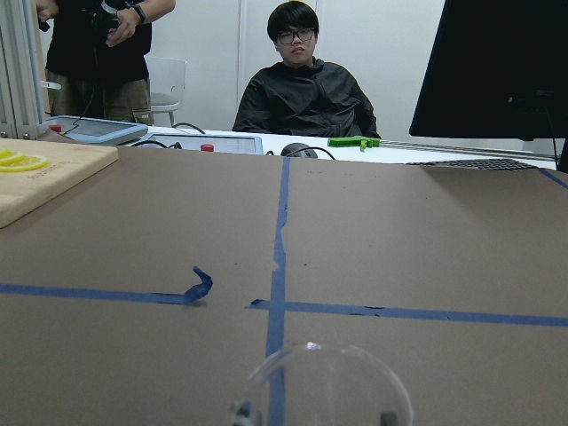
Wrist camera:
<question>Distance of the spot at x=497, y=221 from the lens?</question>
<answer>The camera is 17.7 inches from the spot at x=497, y=221.</answer>
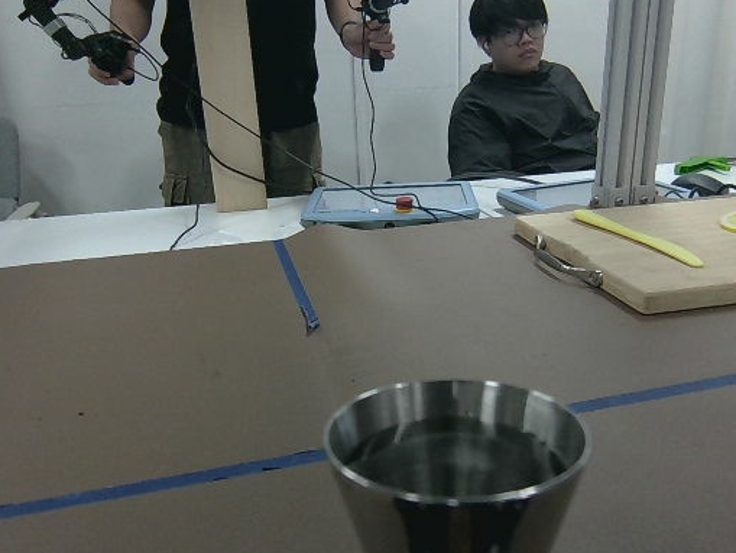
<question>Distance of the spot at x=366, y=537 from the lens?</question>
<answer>The camera is 6.8 inches from the spot at x=366, y=537.</answer>
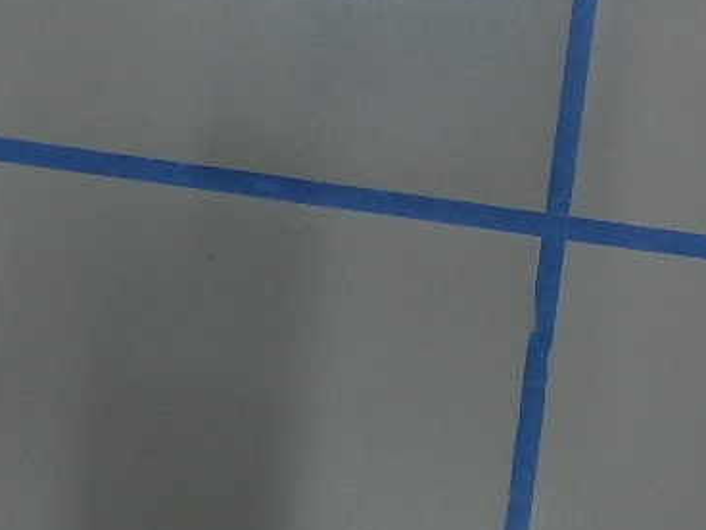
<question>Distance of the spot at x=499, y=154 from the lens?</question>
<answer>The camera is 14.6 inches from the spot at x=499, y=154.</answer>
